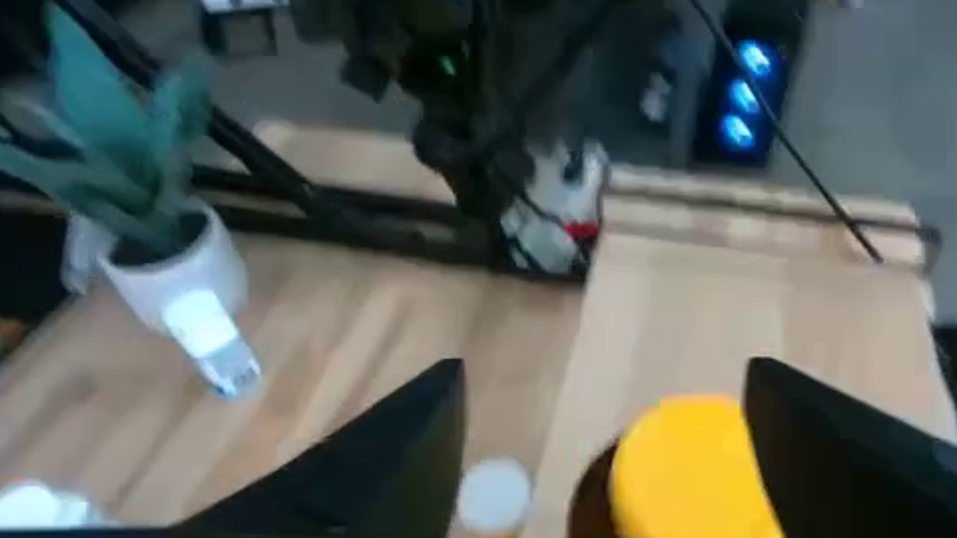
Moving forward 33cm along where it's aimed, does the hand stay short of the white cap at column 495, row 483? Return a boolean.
false
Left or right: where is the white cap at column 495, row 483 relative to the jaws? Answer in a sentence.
Relative to the gripper, the white cap at column 495, row 483 is on the left.
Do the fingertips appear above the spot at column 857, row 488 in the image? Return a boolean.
True.
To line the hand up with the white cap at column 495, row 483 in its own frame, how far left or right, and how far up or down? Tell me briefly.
It's 5.0cm to the left and 20.4cm down.
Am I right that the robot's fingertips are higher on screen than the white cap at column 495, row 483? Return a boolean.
True.
